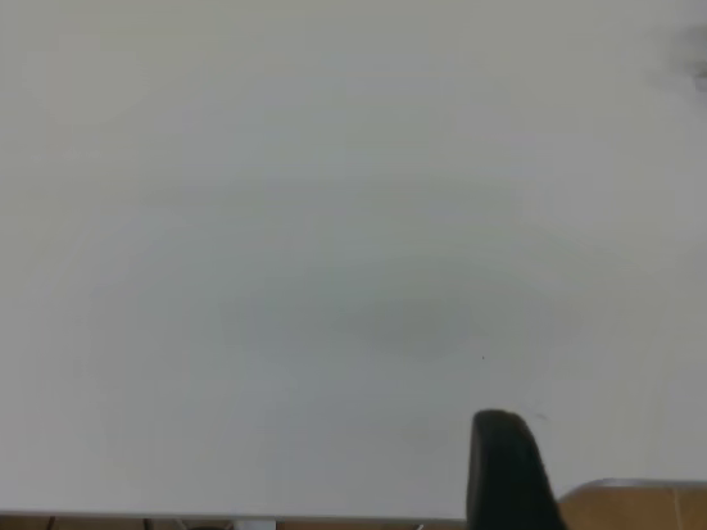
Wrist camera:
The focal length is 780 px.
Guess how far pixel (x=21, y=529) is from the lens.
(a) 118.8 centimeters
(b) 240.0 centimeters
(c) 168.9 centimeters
(a)

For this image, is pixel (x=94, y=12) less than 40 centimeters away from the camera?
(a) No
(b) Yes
(a)

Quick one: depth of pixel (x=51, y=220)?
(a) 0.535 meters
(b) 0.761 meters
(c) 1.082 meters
(a)

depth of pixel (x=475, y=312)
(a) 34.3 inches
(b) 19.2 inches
(b)

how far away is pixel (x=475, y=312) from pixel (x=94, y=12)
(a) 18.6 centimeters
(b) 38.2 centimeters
(b)

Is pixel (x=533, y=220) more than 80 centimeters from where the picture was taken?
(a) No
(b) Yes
(a)

